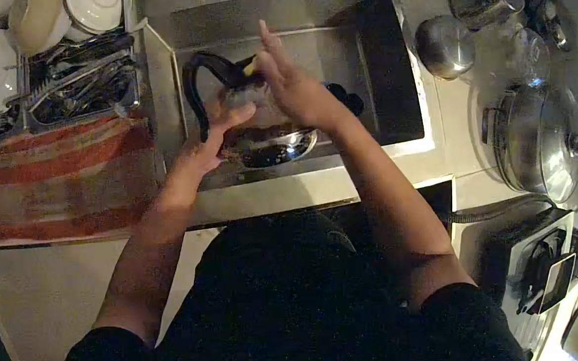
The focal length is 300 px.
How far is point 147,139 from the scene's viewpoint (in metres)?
0.533

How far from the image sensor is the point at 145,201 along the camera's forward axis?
551 millimetres

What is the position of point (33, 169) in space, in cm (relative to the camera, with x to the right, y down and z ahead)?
(-54.6, -1.9, 48.4)

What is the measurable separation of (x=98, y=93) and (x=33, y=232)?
37.9 centimetres

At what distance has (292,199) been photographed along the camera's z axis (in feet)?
1.960

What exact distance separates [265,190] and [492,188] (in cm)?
59.9

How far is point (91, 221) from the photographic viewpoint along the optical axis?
53.4 cm

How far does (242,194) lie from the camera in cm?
58.2

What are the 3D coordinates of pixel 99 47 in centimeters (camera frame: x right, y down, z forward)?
(-33.1, -24.3, 43.1)

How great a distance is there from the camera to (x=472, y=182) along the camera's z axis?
2.181ft

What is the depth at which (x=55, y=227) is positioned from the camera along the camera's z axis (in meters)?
0.519

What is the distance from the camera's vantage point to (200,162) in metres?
0.423

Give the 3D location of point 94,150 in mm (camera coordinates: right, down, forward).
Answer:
(-382, -59, 511)

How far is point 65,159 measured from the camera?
0.497m
